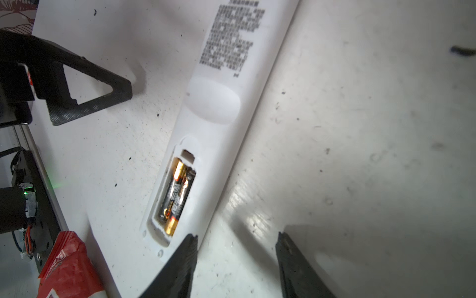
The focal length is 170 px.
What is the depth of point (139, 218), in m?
0.15
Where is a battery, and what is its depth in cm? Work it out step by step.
Pixel: (176, 211)
Endpoints: (167, 234), (191, 169)
Apparent span = √((191 - 167)² + (234 - 169)²) = 69 px
Physical span ≈ 4.5 cm
Depth = focal length × physical span / apparent span = 170 × 4.5 / 69 = 11.1 cm
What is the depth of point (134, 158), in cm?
15.7
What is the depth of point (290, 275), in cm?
7.4
